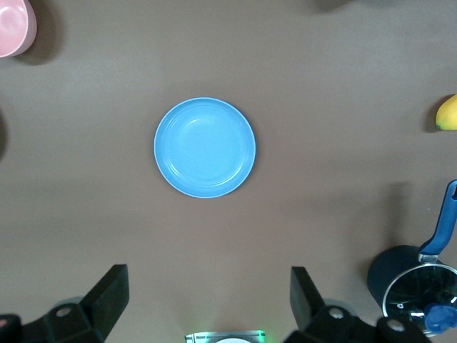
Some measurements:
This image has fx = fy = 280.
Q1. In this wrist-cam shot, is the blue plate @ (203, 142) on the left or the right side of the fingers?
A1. For the blue plate @ (203, 142), it's left.

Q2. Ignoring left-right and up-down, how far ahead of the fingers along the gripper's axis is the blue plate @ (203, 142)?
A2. I'd say 39.8 cm.

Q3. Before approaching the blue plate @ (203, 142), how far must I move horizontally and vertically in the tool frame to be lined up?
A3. It's 3.8 cm to the left and 7.4 cm up.

